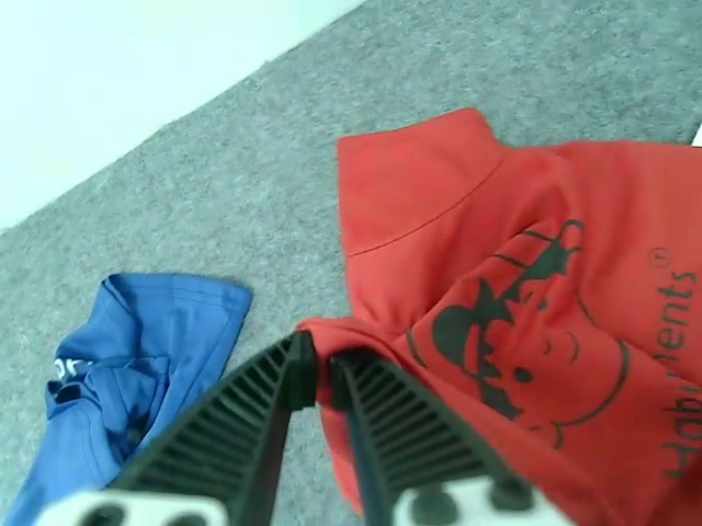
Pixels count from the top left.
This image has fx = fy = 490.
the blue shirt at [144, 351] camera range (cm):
37
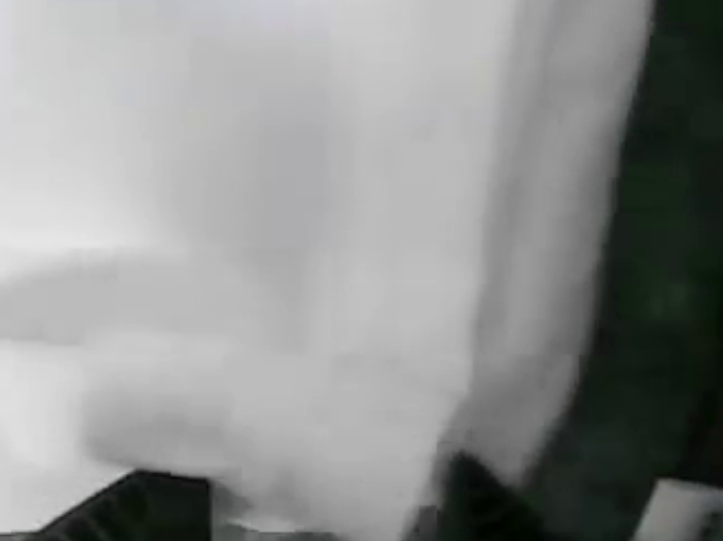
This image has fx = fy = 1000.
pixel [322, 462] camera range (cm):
12
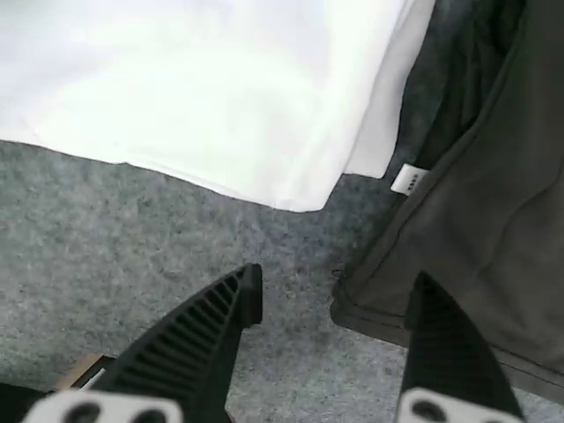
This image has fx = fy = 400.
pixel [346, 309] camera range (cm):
19
